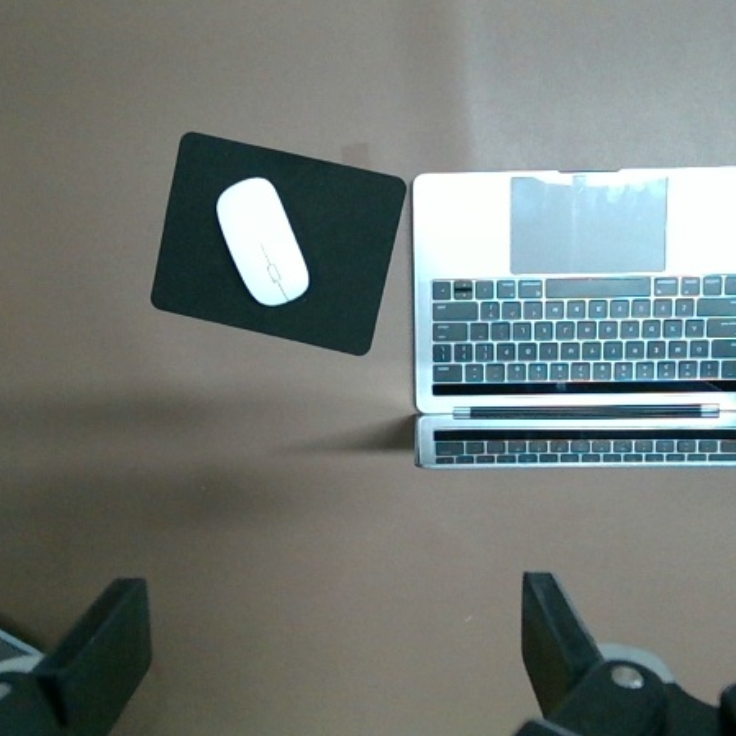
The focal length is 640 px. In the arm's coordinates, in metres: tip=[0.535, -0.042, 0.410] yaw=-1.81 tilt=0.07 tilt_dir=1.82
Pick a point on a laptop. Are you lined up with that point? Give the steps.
Laptop: at (587, 304)
Where the gripper would land: (397, 362)
Error right in the image ≈ 0.168 m
Error up in the image ≈ 0.049 m
Image right, in the arm's axes = (cos(yaw), sin(yaw)) = (cos(-1.81), sin(-1.81)) = (-0.237, -0.972)
Image up, in the arm's axes = (-sin(yaw), cos(yaw)) = (0.972, -0.237)
Move = error right × image right + error up × image up = 0.168 × (-0.237, -0.972) + 0.049 × (0.972, -0.237) = (0.008, -0.175) m
Goal = tip + move = (0.535, -0.042) + (0.008, -0.175) = (0.543, -0.217) m
Distance to move = √(0.008² + (-0.175)²) = 0.175 m
Lined up (within 0.02 m)? 0.175 ≥ 0.02, so no
